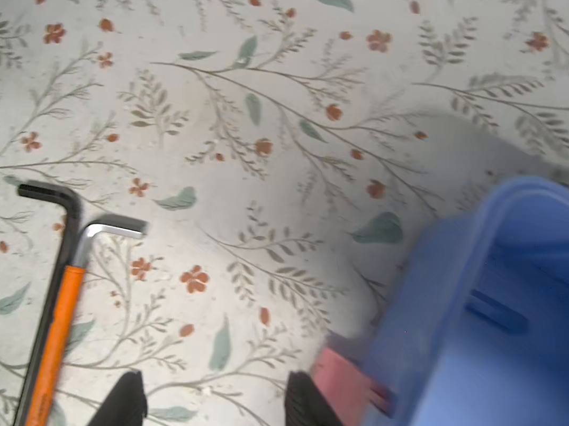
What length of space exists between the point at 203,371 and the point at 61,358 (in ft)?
0.286

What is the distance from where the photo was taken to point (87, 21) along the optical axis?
233 millimetres

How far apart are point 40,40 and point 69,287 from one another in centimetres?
17.1

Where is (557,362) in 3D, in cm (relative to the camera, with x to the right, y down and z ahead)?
(15.4, 8.0, 24.8)

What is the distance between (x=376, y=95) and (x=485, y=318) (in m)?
0.146

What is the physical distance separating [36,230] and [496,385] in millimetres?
296

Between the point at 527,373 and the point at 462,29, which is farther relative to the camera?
the point at 462,29

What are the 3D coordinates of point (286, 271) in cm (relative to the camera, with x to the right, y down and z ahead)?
(-0.1, 3.4, 23.2)

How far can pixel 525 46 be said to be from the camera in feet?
0.910

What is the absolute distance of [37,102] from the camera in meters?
0.220

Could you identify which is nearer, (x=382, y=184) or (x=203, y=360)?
(x=203, y=360)

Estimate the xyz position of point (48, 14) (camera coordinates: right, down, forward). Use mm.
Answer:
(-175, -140, 229)

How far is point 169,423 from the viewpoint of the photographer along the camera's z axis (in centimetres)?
21.1

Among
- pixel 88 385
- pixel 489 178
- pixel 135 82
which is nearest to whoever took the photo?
pixel 88 385

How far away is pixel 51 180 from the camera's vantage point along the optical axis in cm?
21.6

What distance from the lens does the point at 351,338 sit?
23.3cm

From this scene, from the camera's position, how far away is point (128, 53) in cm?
23.5

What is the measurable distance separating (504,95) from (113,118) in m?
0.268

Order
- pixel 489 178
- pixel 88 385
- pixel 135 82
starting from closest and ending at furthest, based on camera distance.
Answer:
1. pixel 88 385
2. pixel 135 82
3. pixel 489 178

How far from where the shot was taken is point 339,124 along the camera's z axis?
25.0 cm

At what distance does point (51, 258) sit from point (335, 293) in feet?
0.603

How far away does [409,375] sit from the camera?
0.546 ft

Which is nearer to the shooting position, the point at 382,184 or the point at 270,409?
the point at 270,409
